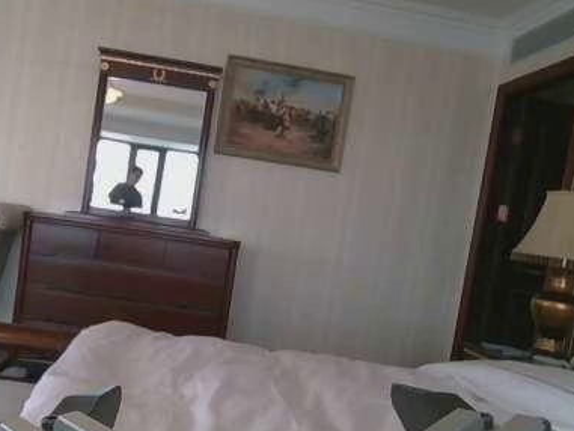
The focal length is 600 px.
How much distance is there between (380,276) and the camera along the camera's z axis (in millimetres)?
3942

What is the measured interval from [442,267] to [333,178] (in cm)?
93.8

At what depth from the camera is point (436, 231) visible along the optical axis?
401.8 cm

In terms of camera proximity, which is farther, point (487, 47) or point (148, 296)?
point (487, 47)

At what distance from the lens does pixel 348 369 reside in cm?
161.5

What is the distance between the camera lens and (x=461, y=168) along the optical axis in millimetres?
4054

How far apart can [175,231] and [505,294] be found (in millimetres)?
2155

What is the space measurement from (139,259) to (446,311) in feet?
6.85

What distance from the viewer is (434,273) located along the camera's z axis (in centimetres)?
401.5

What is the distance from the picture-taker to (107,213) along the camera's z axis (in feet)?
11.66

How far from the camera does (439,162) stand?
4.02 meters

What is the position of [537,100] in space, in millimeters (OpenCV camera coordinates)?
(1539, -706, 3919)

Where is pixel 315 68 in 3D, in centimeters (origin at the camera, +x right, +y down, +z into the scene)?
(17.0, -91.6, 385.2)

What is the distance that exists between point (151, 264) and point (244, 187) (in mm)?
881

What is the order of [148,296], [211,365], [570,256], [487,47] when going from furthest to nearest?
[487,47] → [148,296] → [570,256] → [211,365]

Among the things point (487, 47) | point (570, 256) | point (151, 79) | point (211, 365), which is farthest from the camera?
point (487, 47)

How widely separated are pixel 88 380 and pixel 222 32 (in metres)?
3.00

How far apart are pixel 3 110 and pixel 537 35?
320.1cm

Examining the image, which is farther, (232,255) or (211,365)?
(232,255)

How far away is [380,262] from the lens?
3.94 metres

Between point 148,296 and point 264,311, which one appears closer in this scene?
point 148,296

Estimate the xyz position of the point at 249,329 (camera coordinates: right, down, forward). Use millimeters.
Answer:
(-243, 731, 3769)

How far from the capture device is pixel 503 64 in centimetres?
405.1
